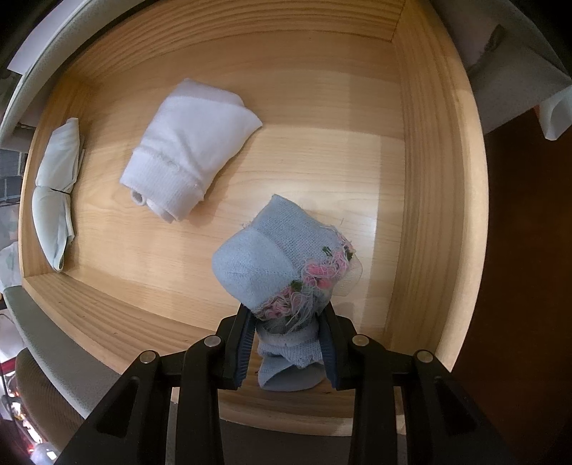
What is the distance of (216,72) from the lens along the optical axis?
0.157m

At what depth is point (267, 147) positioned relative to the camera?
0.155 m

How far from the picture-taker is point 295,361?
9.9cm

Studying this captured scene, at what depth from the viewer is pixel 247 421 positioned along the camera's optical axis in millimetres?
89

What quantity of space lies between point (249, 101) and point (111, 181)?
0.551ft

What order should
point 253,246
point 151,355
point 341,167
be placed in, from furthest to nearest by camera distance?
point 341,167 > point 253,246 > point 151,355

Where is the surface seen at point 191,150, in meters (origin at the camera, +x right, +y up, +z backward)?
(-0.061, 0.061, -0.128)

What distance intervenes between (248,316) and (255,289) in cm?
1.3

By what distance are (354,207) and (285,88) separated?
114 mm

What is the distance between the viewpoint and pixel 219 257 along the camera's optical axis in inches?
3.65

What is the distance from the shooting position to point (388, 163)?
0.474 ft

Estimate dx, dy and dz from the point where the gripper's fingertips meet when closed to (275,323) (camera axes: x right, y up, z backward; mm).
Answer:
(-5, 0, 34)

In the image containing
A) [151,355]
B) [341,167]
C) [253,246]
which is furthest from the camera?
[341,167]

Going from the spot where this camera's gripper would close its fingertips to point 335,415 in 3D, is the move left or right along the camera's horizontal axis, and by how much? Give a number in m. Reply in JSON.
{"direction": "right", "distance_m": 0.025}

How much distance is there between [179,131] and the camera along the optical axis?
123 mm

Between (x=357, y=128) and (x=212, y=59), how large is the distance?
6.43 inches

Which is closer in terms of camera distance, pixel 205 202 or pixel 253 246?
pixel 253 246

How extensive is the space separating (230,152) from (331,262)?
0.108 meters

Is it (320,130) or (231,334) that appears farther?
(320,130)

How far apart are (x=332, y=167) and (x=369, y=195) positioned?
1.30 inches

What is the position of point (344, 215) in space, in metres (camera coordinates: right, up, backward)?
(0.042, 0.019, -0.151)

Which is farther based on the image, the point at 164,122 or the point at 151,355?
the point at 164,122

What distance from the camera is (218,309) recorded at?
16.8 cm

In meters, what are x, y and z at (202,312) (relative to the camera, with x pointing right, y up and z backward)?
(-0.069, -0.059, -0.171)

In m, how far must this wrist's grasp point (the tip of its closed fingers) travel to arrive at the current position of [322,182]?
0.086

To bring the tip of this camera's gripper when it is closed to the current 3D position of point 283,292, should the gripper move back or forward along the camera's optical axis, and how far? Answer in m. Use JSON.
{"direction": "back", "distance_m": 0.038}

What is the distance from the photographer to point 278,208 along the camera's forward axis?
101 millimetres
